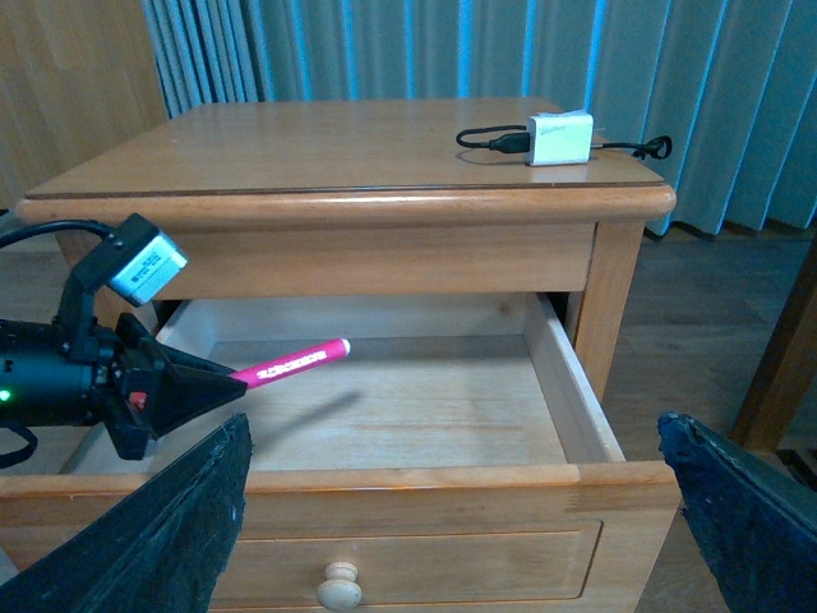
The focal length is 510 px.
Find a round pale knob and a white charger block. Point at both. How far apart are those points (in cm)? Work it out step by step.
Round pale knob: pixel (338, 593), depth ≈ 27.5 cm
White charger block: pixel (559, 134), depth ≈ 39.9 cm
Offset across the image ≈ 33.3 cm
Depth offset = 39.9 − 27.5 = 12.4 cm
Straight-line distance = √(offset across the image² + depth offset²) = √(33.3² + 12.4²) = 35.5 cm
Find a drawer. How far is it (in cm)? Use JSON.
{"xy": [526, 498], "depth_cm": 25.9}
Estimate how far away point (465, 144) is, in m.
0.427
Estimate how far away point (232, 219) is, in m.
0.362
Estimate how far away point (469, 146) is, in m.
0.425
